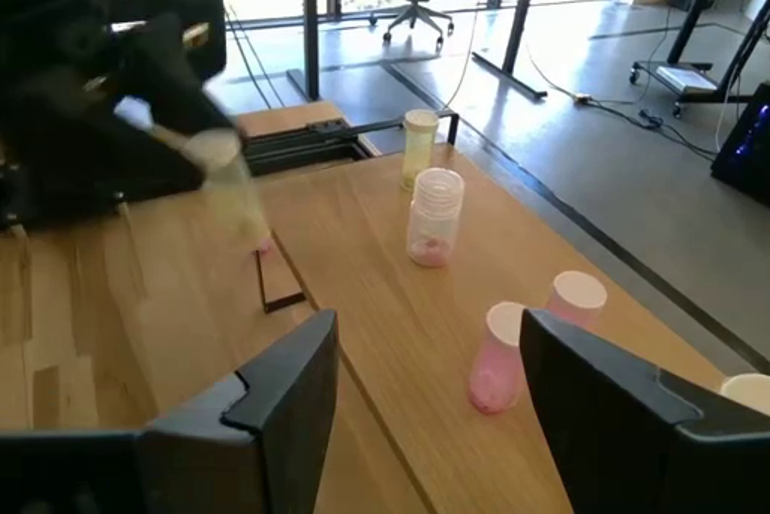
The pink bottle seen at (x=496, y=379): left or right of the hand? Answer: Right
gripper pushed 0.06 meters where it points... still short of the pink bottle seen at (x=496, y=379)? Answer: Yes
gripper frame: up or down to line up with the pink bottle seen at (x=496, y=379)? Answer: Down
